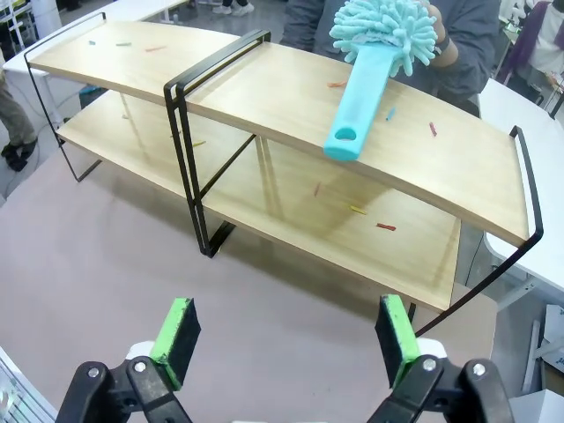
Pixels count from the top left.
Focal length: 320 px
the point at 455,179 depth (m)	0.29
the point at 435,219 distance from viewpoint (m)	0.49
camera-nearest of the point at 463,373 and the point at 202,23	point at 463,373
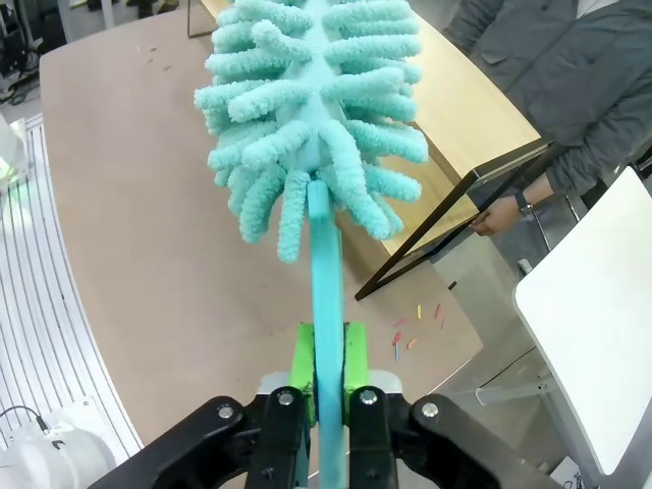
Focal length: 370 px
the point at 195,111 depth (m)	0.73
the teal duster @ 315,131 distance from viewpoint (m)	0.12
camera-nearest of the point at 275,451 and the point at 548,274	point at 275,451
